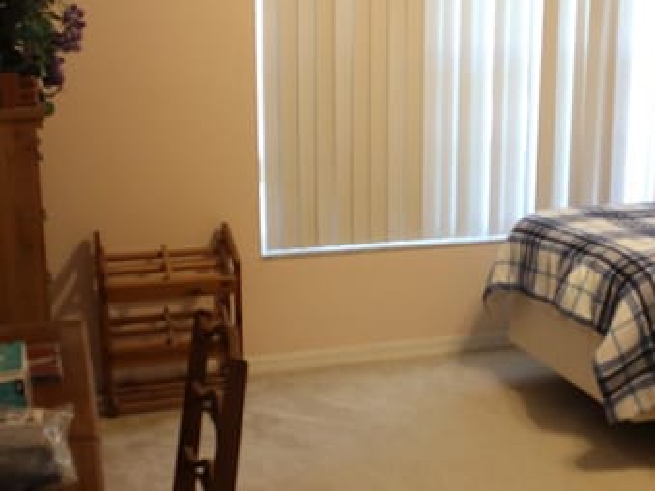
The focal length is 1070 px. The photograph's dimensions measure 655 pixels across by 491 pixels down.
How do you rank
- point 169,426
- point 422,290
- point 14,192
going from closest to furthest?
point 14,192 → point 169,426 → point 422,290

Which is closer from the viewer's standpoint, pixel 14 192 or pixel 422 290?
pixel 14 192

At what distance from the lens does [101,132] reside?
3968 millimetres

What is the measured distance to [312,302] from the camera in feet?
14.2

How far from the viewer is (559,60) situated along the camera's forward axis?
4.39 metres

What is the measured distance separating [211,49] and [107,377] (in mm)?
1253

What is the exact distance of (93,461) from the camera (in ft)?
5.66

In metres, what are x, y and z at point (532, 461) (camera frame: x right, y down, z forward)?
(0.67, 0.71, 3.44)

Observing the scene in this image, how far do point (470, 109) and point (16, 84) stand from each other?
190 centimetres

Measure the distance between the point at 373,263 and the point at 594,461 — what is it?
1334 millimetres

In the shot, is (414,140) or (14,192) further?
(414,140)

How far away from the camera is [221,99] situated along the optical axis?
13.3 feet

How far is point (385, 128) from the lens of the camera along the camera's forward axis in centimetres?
427

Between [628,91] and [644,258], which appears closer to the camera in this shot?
[644,258]

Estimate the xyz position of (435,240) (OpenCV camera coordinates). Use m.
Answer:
(0.45, -0.02, 4.45)

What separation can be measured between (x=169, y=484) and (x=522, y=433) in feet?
3.98

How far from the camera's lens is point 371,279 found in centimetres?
439

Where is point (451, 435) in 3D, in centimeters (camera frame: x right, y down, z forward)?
(43, 66, 366)

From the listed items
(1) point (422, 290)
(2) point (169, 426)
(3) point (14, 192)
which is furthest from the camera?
(1) point (422, 290)

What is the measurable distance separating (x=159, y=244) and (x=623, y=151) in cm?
202

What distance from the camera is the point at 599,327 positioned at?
3400 millimetres

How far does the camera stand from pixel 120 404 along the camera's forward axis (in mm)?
3894

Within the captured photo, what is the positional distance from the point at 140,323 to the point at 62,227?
45 centimetres
